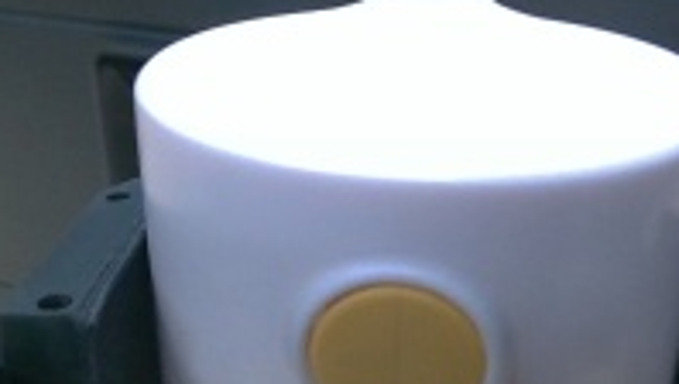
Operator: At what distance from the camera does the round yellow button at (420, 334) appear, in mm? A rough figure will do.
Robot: 60
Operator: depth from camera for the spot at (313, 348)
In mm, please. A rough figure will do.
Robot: 63
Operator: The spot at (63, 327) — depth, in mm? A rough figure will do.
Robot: 70
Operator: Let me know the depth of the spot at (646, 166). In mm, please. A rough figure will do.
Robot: 62
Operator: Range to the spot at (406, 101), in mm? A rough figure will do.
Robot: 69
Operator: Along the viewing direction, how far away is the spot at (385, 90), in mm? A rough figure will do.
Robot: 71
